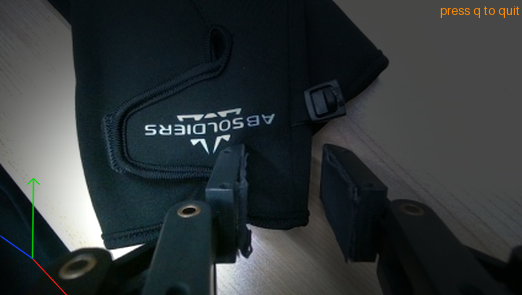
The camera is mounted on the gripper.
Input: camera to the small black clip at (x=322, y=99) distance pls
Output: 8.9 cm, roughly.
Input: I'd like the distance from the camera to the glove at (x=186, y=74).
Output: It's about 9.4 cm away.
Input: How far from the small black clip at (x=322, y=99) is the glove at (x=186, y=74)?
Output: approx 4.8 cm
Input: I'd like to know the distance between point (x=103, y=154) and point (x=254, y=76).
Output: Straight line: 6.4 cm.
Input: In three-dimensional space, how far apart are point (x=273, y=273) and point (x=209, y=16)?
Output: That's roughly 10.5 cm.
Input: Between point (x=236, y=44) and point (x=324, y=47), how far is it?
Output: It comes to 3.4 cm.
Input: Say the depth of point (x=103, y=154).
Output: I'd estimate 9.8 cm.
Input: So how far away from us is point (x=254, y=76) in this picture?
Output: 10.6 cm, roughly.
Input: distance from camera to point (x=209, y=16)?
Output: The camera is 10.0 cm from point (x=209, y=16).
